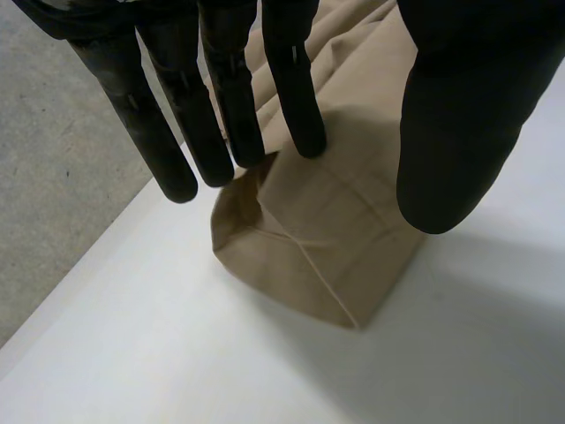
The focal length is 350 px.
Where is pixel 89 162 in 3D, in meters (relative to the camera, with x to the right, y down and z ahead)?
(-0.312, -0.085, 0.554)

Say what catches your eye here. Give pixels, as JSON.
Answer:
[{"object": "hem", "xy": [319, 247]}]

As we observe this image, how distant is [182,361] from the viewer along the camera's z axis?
0.200 meters

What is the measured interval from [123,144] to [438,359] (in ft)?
1.888

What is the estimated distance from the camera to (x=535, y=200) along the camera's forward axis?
0.548 feet

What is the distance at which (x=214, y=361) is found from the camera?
0.618ft

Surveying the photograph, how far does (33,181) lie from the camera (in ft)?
1.702

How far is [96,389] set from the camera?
0.229m

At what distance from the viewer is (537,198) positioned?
16.7cm

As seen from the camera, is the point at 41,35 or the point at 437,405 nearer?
the point at 437,405

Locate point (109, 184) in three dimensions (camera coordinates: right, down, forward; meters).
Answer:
(-0.289, -0.051, 0.575)

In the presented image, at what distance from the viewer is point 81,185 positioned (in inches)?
21.77

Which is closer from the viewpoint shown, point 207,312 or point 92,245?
point 207,312

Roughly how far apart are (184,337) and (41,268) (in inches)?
18.05

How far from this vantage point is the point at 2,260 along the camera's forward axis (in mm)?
514

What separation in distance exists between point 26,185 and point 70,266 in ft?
0.460

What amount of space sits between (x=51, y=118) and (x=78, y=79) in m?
0.072

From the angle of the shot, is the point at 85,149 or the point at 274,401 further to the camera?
the point at 85,149
